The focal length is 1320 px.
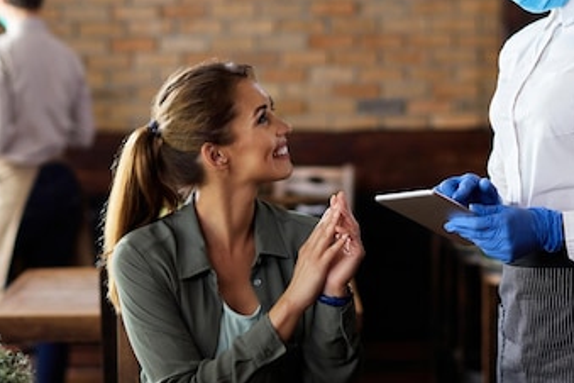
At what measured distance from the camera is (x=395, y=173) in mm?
6072

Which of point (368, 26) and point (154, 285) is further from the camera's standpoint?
point (368, 26)

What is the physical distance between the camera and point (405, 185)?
6066mm

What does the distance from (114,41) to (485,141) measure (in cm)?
178

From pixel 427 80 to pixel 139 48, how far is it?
135cm

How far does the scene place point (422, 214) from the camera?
2265mm

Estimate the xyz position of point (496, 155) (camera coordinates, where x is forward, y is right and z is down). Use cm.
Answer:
(239, 38, -7)

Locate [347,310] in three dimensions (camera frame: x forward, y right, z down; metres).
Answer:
(2.14, 0.10, 0.19)

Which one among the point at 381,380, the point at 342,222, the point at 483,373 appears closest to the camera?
the point at 342,222

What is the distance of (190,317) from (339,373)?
0.88 feet

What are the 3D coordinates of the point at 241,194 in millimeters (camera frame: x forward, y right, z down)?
(2355, -82, 4)

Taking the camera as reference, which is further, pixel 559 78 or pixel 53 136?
pixel 53 136

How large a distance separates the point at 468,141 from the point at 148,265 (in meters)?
4.00

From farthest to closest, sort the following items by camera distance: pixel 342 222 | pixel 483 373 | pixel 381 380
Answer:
pixel 381 380
pixel 483 373
pixel 342 222

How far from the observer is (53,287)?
3.83 metres

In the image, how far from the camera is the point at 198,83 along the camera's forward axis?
7.78ft

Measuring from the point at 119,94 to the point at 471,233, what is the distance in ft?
13.6

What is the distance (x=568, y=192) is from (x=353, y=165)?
3.93 m

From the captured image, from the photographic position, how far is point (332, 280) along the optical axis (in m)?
2.10

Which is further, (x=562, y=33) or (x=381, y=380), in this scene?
(x=381, y=380)

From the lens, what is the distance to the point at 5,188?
184 inches

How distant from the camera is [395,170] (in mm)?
6071

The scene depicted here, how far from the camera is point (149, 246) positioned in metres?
2.24
